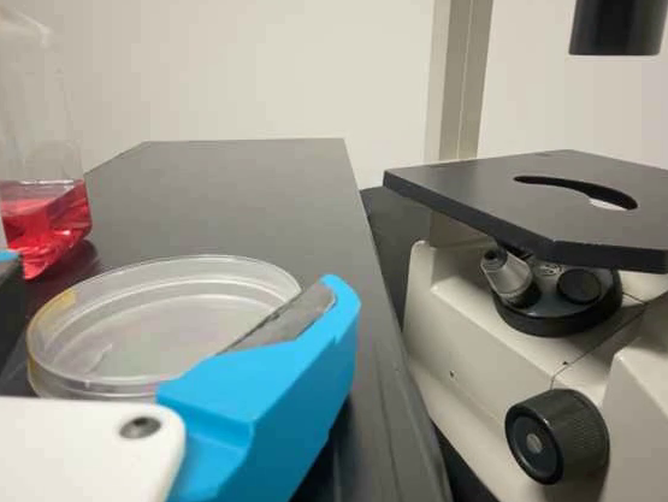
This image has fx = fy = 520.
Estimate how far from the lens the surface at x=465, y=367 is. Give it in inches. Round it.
about 15 in

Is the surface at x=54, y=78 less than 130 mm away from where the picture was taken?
nope

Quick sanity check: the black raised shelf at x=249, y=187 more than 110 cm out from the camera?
nope

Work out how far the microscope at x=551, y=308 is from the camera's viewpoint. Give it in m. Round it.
about 0.32 m

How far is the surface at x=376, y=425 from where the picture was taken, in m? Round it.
about 0.16 m

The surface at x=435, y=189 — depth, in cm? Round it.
about 32 cm

